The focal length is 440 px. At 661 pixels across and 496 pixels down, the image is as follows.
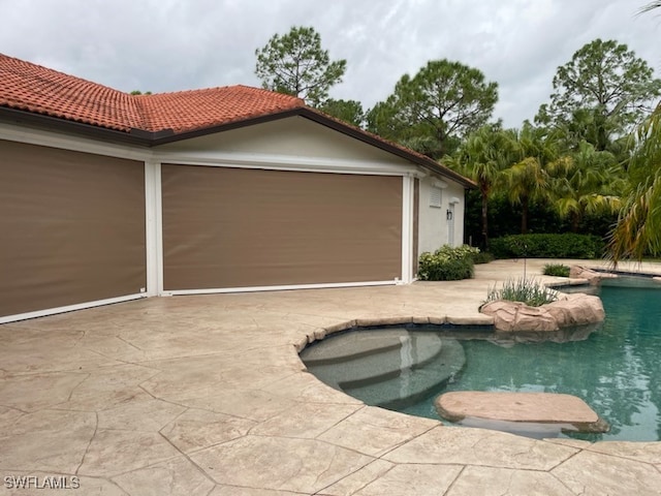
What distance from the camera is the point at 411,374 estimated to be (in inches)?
225

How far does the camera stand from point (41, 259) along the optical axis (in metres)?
7.39

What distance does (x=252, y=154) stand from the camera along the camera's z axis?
997 centimetres

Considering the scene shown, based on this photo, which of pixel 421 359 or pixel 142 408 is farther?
pixel 421 359

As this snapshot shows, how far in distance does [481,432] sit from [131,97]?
14.5 metres

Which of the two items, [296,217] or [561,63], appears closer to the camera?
[296,217]

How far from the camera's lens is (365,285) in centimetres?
1123

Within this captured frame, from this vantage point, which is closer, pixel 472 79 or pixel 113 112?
pixel 113 112

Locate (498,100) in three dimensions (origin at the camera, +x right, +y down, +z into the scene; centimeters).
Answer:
(1139, -998, 2995)

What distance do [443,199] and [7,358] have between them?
44.0 feet

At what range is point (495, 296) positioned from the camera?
905 cm

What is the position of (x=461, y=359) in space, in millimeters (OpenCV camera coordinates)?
(1874, 1592, 6332)

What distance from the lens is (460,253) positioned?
13852 millimetres

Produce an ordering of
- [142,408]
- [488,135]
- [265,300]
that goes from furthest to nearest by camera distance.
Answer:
[488,135] → [265,300] → [142,408]

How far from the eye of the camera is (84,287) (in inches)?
317

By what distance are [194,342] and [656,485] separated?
4938mm

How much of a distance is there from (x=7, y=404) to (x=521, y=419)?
452cm

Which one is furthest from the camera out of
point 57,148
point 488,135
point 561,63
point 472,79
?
point 561,63

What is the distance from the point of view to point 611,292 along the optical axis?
13.0m

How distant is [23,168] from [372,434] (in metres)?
7.02

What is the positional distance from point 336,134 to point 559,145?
18.2 m

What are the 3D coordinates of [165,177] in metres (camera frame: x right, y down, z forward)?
(-3.54, -1.52, 9.49)

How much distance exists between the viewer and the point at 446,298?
9.55 metres
